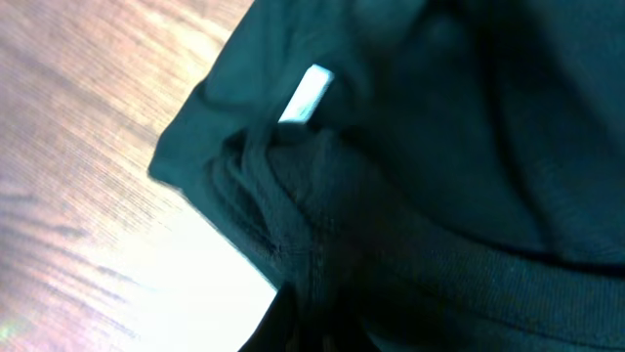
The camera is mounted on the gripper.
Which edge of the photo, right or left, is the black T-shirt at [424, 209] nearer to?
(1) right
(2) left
1
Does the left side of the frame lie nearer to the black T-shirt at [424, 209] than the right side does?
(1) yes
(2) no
2
